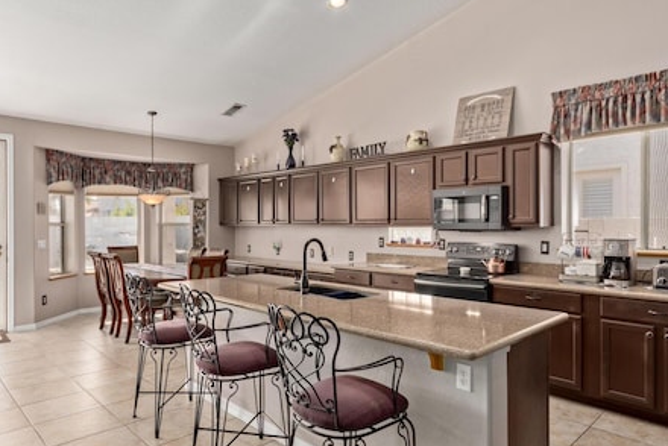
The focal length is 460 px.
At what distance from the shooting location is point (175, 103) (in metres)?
5.82

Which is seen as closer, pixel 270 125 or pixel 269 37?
pixel 269 37

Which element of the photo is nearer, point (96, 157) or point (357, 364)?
point (357, 364)

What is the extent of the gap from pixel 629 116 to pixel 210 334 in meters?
3.59

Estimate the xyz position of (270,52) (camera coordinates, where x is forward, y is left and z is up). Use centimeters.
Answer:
(491, 68, 183)

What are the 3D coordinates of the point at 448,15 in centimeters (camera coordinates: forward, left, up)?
(485, -122, 220)

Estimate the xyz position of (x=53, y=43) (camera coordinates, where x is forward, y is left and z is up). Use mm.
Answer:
(4161, 2539, 1629)

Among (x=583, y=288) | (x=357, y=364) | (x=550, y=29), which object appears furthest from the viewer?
(x=550, y=29)

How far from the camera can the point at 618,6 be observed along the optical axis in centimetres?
373

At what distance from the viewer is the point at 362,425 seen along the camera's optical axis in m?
1.78

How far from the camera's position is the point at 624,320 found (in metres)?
3.19

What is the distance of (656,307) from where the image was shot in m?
3.05

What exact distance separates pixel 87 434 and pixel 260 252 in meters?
4.49

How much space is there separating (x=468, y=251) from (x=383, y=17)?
2509mm

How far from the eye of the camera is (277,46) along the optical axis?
4.81 metres

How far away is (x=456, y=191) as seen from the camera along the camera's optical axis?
4.44 m

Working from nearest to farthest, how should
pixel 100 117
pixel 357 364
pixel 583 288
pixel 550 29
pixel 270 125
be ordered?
pixel 357 364
pixel 583 288
pixel 550 29
pixel 100 117
pixel 270 125

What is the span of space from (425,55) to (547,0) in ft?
4.33

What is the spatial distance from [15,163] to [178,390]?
3.98 m

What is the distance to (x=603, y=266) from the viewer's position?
355 cm

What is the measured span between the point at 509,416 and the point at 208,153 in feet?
21.7

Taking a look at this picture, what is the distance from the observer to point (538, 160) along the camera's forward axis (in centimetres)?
394

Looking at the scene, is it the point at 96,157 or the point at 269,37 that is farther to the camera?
the point at 96,157
